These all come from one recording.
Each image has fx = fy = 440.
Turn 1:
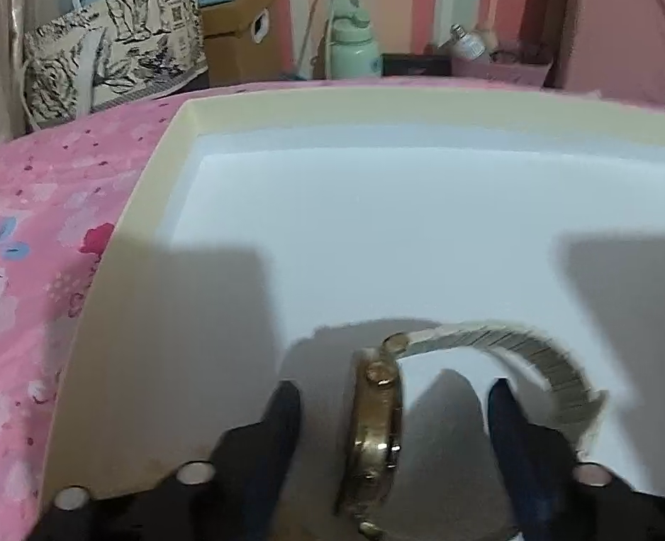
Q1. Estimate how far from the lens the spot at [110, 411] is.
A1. 122 millimetres

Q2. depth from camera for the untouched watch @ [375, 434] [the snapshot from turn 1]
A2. 85 millimetres

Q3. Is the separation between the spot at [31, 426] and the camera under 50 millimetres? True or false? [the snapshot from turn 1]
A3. false

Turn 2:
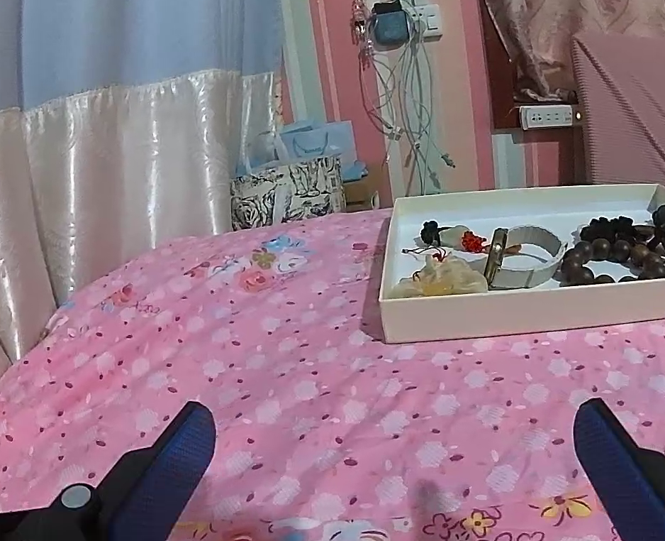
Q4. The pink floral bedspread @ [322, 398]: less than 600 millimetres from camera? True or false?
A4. true

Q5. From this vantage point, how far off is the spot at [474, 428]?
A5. 205 millimetres

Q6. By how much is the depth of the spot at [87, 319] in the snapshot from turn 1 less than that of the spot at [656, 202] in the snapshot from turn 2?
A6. 289 millimetres

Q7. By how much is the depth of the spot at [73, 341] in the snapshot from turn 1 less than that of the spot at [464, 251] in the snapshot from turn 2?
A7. 291 millimetres

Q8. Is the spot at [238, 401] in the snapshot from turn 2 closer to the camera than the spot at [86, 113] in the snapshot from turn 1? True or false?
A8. true

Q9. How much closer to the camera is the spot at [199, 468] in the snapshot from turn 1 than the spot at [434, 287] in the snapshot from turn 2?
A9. 227 millimetres

